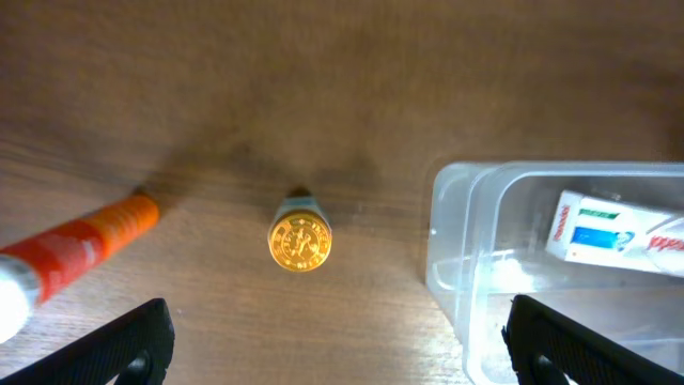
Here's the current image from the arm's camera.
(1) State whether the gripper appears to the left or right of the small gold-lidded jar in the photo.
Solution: Right
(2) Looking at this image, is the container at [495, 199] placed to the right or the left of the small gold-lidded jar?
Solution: Right
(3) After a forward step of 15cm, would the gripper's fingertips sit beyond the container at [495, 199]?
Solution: Yes
